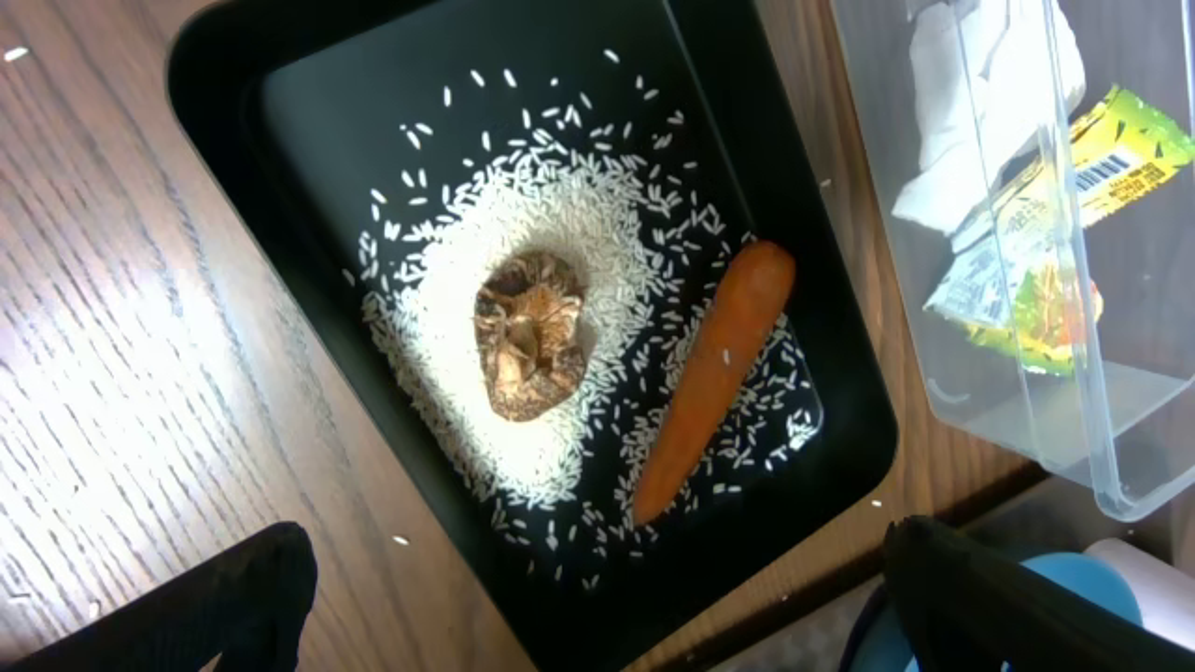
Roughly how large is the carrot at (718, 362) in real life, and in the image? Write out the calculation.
Real span ≈ 13.4 cm
Edges: (638, 523), (776, 247)
Apparent span = sqrt((776 - 638)^2 + (523 - 247)^2) = 309 px
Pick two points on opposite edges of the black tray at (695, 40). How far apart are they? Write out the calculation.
Real span ≈ 19.6 cm
Edges: (350, 380), (783, 98)
Apparent span = sqrt((783 - 350)^2 + (380 - 98)^2) = 517 px
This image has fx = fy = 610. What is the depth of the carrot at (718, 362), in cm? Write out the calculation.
Depth = focal length * real span / apparent span = 610 * 13.4 / 309 = 26.5 cm
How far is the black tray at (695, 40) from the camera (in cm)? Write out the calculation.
Depth = focal length * real span / apparent span = 610 * 19.6 / 517 = 23.1 cm
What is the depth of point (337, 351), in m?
0.220
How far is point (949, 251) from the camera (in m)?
0.273
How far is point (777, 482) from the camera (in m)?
0.304
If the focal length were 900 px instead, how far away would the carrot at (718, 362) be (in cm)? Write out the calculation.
Depth = focal length * real span / apparent span = 900 * 13.4 / 309 = 39.0 cm
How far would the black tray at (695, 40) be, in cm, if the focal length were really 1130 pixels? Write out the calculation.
Depth = focal length * real span / apparent span = 1130 * 19.6 / 517 = 42.8 cm
